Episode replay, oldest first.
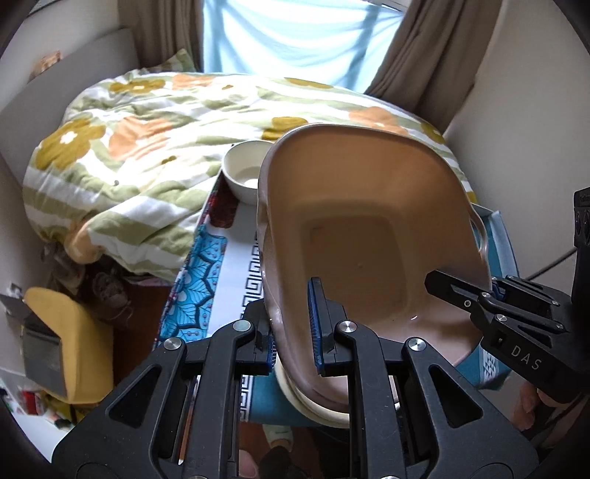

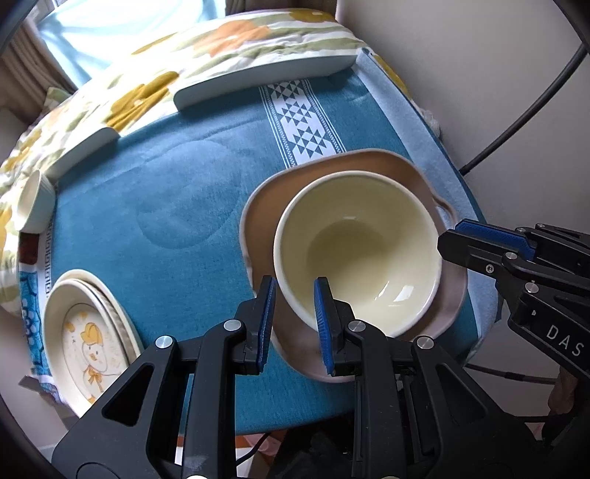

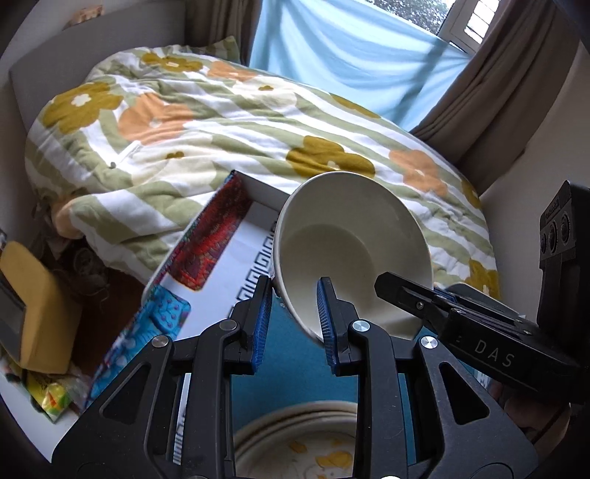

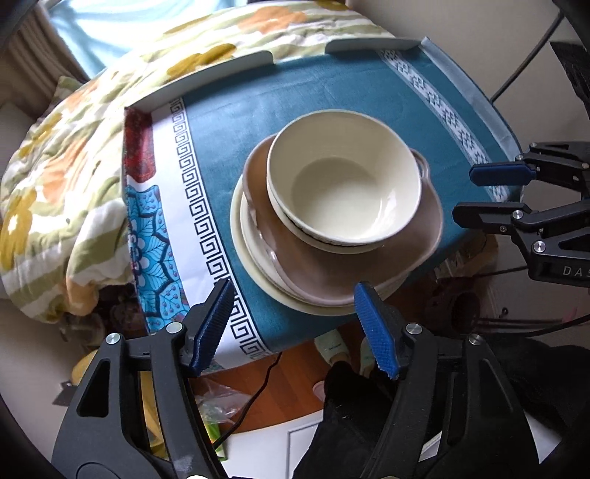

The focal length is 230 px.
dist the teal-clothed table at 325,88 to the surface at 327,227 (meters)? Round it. Approximately 0.24 m
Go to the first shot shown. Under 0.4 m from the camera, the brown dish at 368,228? Yes
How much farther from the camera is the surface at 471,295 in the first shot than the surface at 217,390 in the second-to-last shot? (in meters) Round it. 0.06 m
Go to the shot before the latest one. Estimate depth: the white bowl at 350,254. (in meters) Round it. Approximately 0.16 m
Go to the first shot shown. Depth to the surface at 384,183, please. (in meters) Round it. Approximately 0.15 m
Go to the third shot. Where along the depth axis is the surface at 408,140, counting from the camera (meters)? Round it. Approximately 0.86 m
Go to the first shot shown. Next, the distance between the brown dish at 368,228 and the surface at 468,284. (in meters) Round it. Approximately 0.09 m
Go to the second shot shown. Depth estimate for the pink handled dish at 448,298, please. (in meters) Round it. Approximately 0.12 m
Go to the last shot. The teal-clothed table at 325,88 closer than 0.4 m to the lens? Yes
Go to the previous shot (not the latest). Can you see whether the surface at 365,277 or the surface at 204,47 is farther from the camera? The surface at 204,47
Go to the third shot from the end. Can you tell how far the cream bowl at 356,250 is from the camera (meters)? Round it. Approximately 0.14 m
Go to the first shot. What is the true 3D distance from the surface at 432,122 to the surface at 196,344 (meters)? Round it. Approximately 1.50 m
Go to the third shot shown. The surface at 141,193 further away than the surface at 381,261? Yes
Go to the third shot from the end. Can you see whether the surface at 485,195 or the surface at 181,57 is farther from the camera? The surface at 181,57
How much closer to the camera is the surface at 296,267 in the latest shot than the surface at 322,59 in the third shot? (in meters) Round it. 0.75 m
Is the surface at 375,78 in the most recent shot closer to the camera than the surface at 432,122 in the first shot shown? Yes
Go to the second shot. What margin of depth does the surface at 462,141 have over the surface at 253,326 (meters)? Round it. Approximately 0.39 m
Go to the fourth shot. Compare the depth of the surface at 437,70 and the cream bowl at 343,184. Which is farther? The surface at 437,70
